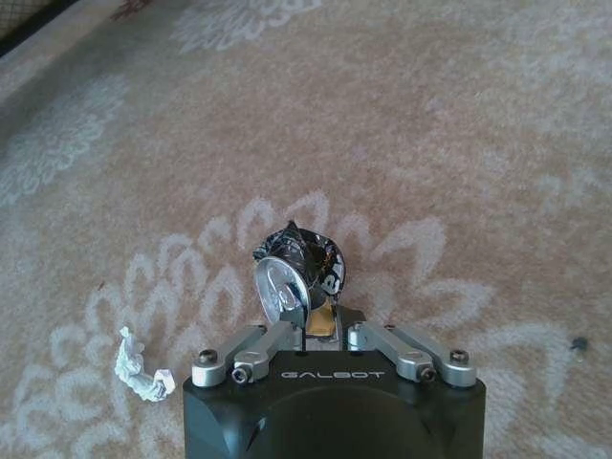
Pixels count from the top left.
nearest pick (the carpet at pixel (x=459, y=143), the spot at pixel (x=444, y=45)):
carpet at pixel (x=459, y=143)
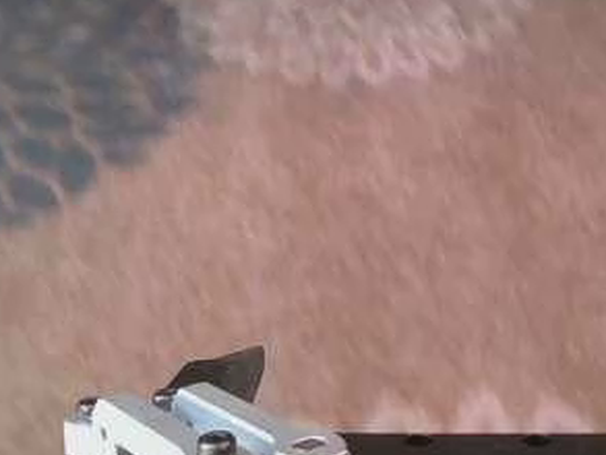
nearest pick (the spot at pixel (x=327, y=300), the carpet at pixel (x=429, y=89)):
spot at pixel (x=327, y=300)
